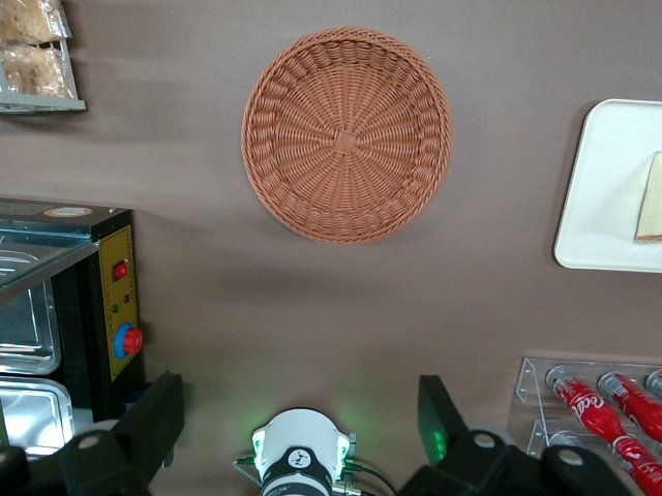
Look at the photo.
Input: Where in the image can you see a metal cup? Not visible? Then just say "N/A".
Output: N/A
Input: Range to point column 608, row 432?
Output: Somewhere near 64.0 centimetres.
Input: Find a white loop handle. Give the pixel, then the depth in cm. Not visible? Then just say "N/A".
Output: N/A
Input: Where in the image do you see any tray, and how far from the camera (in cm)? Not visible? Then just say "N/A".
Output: column 605, row 207, 64.2 centimetres
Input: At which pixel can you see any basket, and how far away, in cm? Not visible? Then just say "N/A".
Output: column 345, row 135, 59.5 centimetres
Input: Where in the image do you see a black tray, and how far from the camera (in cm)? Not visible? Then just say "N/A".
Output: N/A
